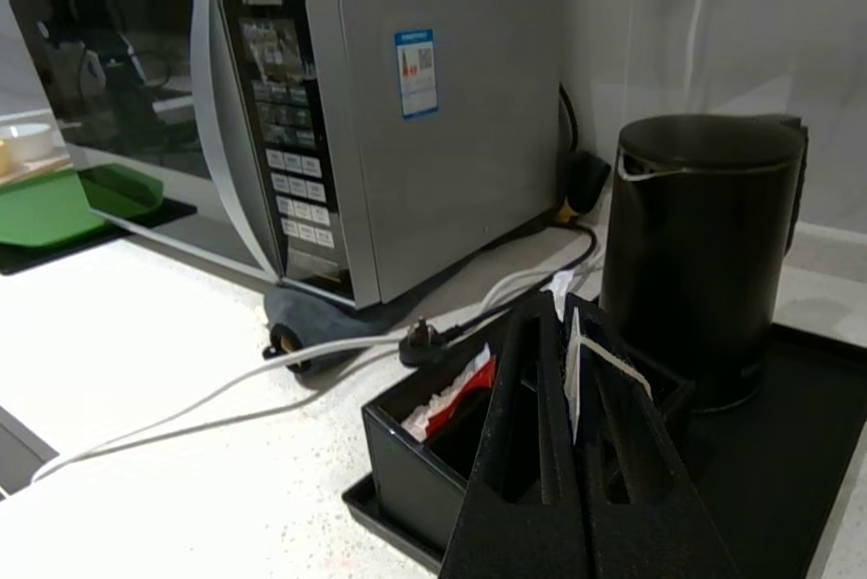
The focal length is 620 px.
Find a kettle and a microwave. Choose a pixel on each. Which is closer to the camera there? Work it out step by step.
Kettle: at (703, 255), depth ≈ 38.3 cm
Microwave: at (430, 142), depth ≈ 53.2 cm
Compare the depths: 38.3 < 53.2
Answer: kettle
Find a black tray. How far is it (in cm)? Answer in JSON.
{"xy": [834, 442], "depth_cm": 40.7}
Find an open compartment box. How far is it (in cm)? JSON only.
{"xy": [430, 453], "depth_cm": 30.3}
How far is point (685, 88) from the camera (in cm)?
62.9
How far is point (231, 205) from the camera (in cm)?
52.9
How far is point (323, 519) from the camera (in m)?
0.37
